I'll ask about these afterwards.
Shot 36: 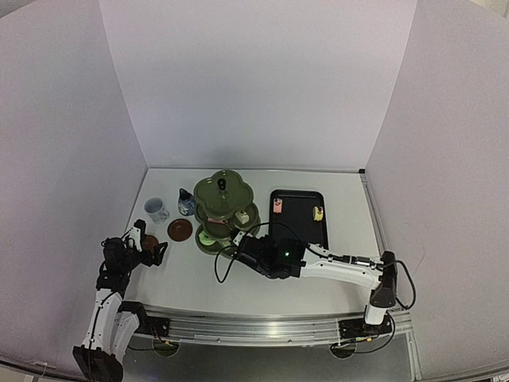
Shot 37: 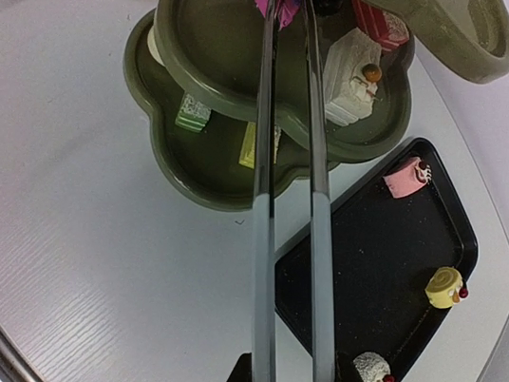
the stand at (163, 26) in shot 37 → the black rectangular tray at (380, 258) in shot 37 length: 356 mm.
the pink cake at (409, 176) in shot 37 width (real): 37 mm.
